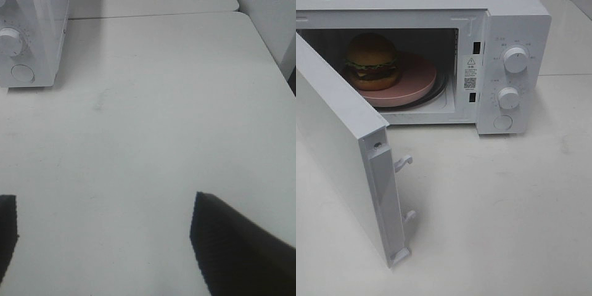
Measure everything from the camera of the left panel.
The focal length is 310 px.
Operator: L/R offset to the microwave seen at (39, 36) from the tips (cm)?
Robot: 8.7 cm left, roughly.
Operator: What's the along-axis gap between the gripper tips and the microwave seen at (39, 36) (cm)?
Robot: 37.2 cm.
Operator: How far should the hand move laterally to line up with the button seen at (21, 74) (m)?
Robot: Roughly 0.125 m left for the button seen at (21, 74).
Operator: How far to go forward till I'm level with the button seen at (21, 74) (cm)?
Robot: Still 40.6 cm.
